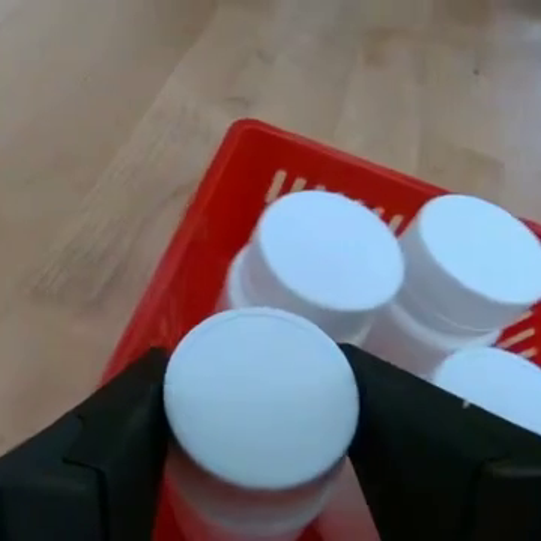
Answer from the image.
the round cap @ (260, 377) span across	1.4 inches
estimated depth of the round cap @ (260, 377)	3.5 inches
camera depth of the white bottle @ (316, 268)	4.4 inches
